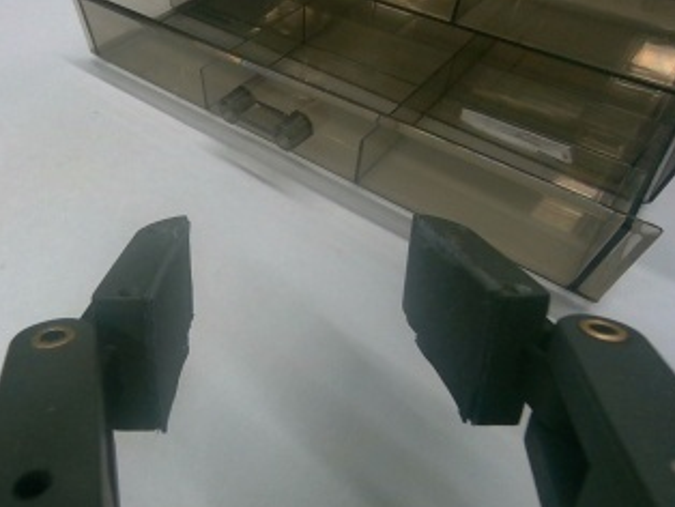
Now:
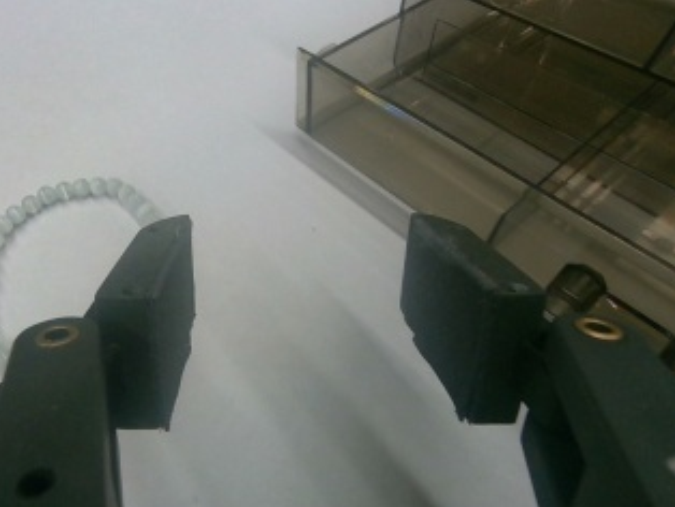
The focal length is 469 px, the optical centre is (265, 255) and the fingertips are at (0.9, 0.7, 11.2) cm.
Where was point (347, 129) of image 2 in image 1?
[135, 53]
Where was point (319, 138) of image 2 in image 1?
[110, 60]
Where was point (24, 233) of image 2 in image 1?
out of view
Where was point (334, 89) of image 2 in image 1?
[113, 19]
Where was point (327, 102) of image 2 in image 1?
[117, 32]
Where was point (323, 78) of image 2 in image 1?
[97, 9]
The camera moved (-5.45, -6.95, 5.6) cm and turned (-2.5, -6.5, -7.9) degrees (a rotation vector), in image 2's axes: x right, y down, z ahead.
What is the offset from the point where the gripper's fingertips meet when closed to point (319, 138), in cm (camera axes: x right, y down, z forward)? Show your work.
Same point in image 1: (110, 60)
Lens distortion: small
With the camera's turn undone = (110, 60) rotated by (2.5, 6.5, 7.9) degrees = (194, 25)
Disparity in x = 194 - 319 = -125 px
Pixels from centre = 194 - 265 = -71 px
Depth = (focal length * move right - pixels from centre * move ahead) / disparity = (469 * (-5.45) - (-71) * 5.6) / (-125) = (-2556.05 - (-397.6)) / (-125) = -2158.45 / (-125) = 17.3 cm
Right of the camera = (x - centre x) * depth / focal length = (319 - 265) * 17.3 / 469 = 2.0 cm
Down from the camera = (y - centre y) * depth / focal length = (138 - 255) * 17.3 / 469 = -4.3 cm
Offset = (right, down, depth) - fingertips = (2.0, -4.3, 17.3) - (0.9, 0.7, 11.2) = (1.1, -5.0, 6.1) cm
Between the fingers? no
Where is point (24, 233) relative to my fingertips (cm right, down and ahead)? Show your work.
Same point in image 1: out of view, so can't triangulate
Depth ≈ 14.9 cm
Right of the camera = (x - centre x) * depth / focal length = (24 - 265) * 14.9 / 469 = -7.7 cm
Down from the camera = (y - centre y) * depth / focal length = (233 - 255) * 14.9 / 469 = -0.7 cm
Offset = (right, down, depth) - fingertips = (-7.7, -0.7, 14.9) - (0.9, 0.7, 11.2) = (-8.6, -1.4, 3.7) cm
Between the fingers? no
